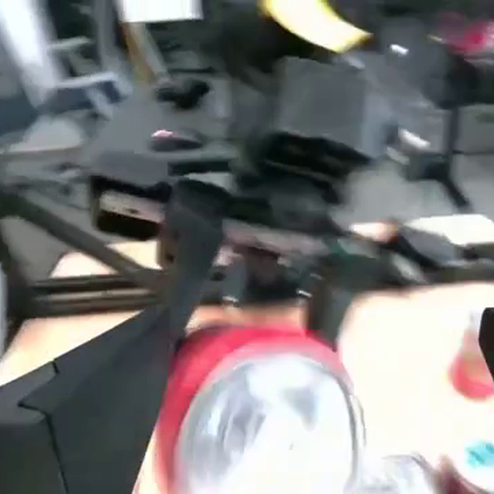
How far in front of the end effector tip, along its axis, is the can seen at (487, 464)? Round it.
11 cm

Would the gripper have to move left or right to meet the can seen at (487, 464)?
right

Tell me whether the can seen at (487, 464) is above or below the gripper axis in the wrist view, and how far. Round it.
16 cm down

